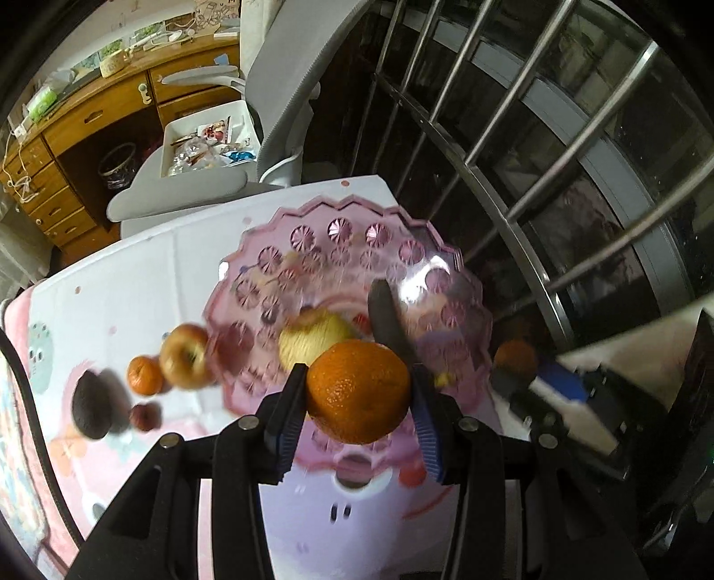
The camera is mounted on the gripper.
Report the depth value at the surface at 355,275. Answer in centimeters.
32.3 centimeters.
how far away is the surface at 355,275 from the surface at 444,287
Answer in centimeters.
10.5 centimeters.
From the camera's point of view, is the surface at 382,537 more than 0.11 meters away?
Yes.
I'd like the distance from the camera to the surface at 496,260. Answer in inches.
15.6 inches.
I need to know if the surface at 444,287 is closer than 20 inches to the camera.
Yes.
